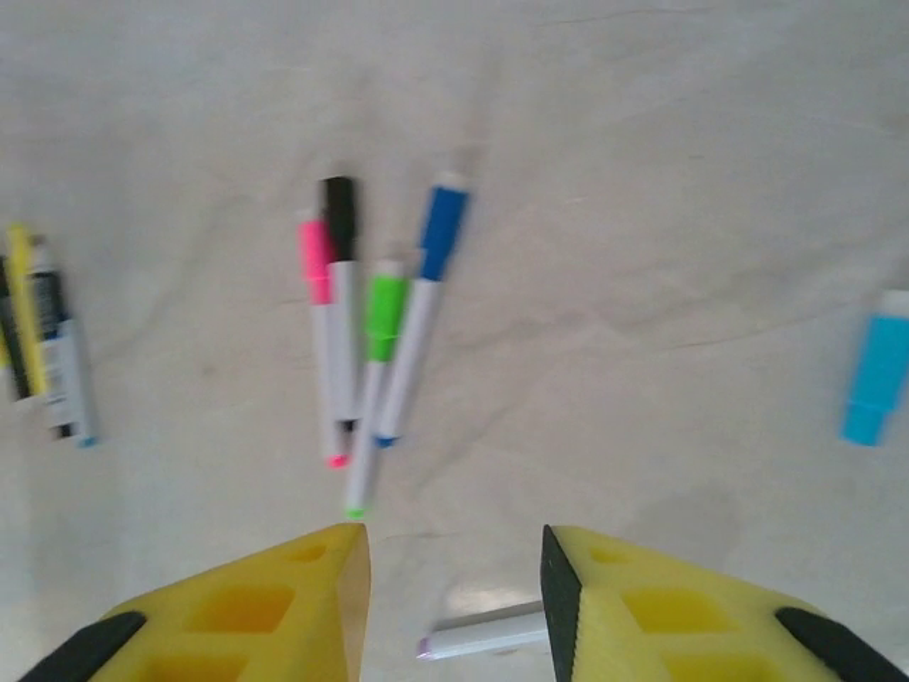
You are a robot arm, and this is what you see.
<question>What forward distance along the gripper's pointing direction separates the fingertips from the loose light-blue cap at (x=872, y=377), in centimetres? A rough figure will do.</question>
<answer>The loose light-blue cap at (x=872, y=377) is 6 cm ahead.</answer>
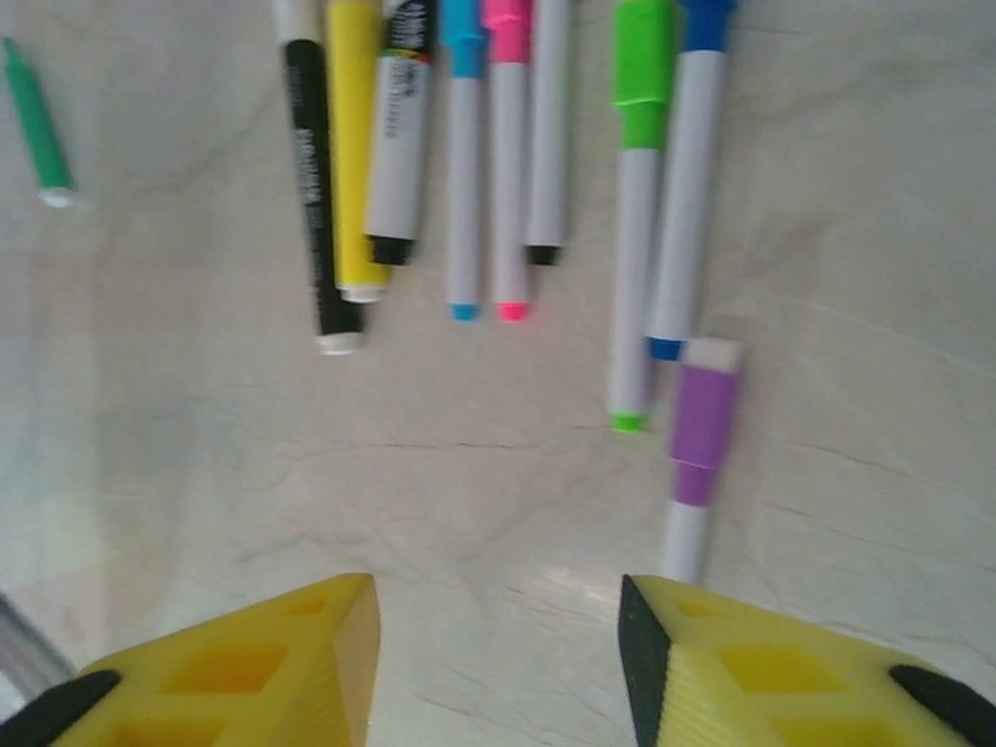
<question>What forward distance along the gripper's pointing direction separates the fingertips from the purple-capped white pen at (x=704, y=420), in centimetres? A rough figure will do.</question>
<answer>The purple-capped white pen at (x=704, y=420) is 6 cm ahead.</answer>
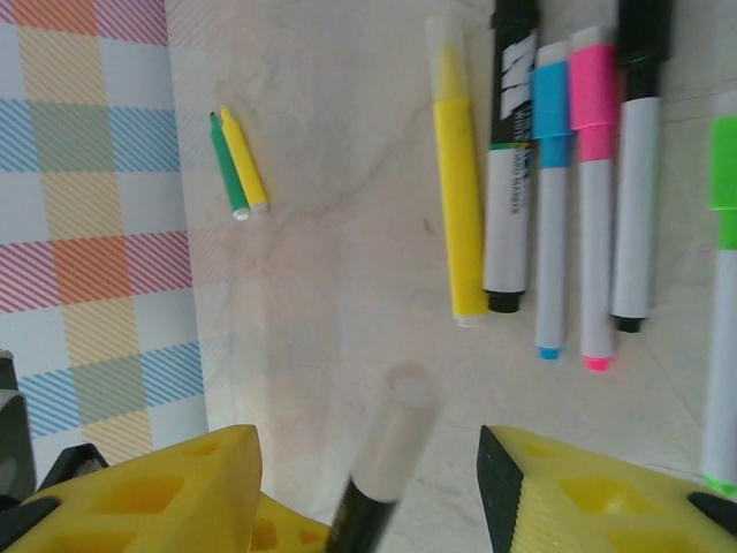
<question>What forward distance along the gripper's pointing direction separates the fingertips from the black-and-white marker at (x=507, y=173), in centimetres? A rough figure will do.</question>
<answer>The black-and-white marker at (x=507, y=173) is 10 cm ahead.</answer>
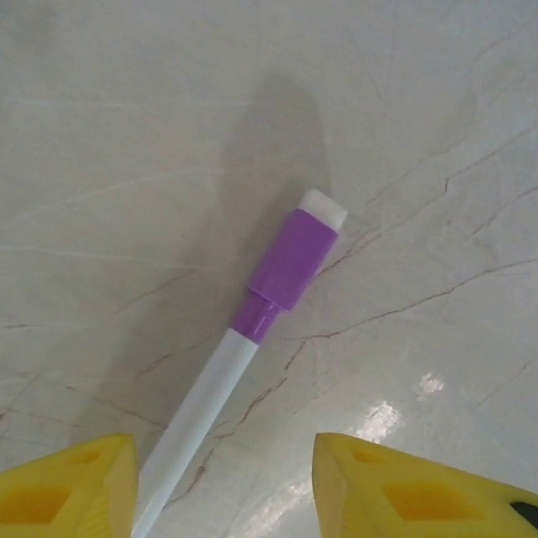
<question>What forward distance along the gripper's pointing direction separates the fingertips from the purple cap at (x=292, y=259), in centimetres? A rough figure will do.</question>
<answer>The purple cap at (x=292, y=259) is 4 cm ahead.</answer>
